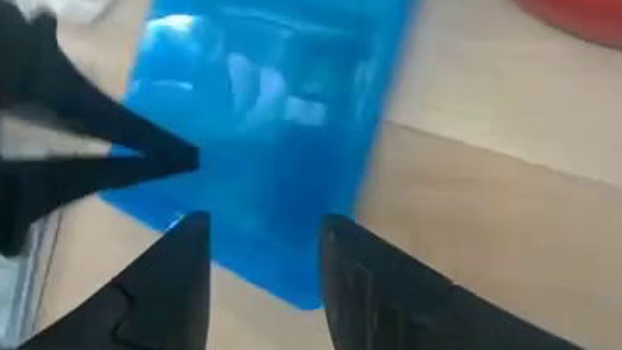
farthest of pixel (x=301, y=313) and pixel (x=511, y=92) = Pixel (x=301, y=313).
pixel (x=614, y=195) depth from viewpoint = 171 mm.
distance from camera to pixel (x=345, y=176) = 210 mm.
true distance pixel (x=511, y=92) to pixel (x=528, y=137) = 16 mm.
